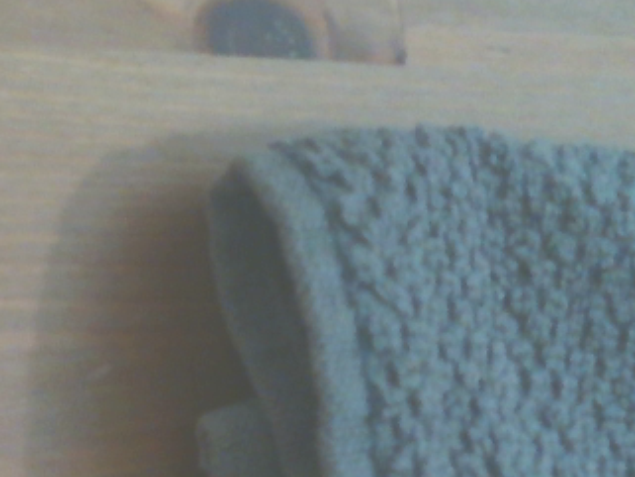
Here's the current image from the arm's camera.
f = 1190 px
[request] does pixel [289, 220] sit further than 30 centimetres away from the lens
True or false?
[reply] False.
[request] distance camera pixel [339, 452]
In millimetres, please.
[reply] 128 millimetres.
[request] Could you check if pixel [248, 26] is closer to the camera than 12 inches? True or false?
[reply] True.
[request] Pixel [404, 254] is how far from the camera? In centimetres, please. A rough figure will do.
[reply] 14 centimetres.
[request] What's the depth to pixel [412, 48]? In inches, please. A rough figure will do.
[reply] 7 inches.
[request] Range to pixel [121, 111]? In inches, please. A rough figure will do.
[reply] 6 inches.
